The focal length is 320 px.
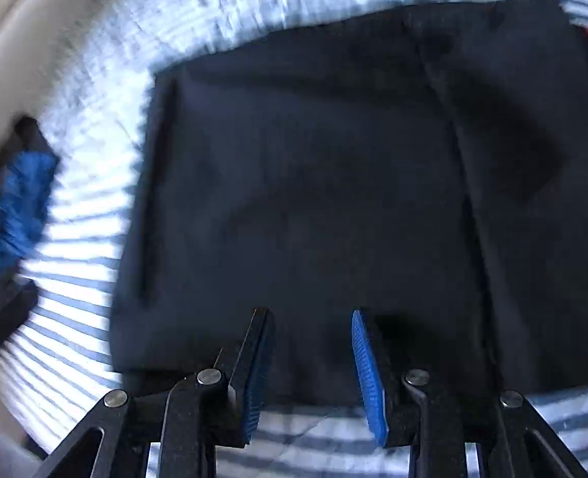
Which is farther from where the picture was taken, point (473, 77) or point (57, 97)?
point (57, 97)

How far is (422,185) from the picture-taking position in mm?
139

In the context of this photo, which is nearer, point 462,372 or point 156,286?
point 462,372

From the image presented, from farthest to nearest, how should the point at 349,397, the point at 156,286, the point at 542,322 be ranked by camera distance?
the point at 156,286, the point at 349,397, the point at 542,322

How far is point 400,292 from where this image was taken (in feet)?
0.433

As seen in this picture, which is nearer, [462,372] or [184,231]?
[462,372]

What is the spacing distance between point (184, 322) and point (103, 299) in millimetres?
92

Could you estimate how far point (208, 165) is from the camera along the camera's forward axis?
0.186 meters

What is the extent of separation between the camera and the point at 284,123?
0.170 metres

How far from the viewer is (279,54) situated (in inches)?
7.37

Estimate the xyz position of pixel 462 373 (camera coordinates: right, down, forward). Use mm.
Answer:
(73, 60, 115)

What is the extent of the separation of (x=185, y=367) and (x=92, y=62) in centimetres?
39.9

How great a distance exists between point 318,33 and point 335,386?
21.7 cm

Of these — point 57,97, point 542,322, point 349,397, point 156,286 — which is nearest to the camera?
point 542,322

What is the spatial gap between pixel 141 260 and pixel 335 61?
17.6cm

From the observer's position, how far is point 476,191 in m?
0.129

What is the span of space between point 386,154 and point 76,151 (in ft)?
0.982

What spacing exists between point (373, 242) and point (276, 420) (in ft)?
0.336

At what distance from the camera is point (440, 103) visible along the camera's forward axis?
143 millimetres

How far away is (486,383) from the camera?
0.110m

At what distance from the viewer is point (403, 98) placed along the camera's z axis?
15.1cm

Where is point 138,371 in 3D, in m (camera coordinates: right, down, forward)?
(-0.102, 0.087, 0.175)

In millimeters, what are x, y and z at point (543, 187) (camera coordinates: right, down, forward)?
(120, -24, 116)
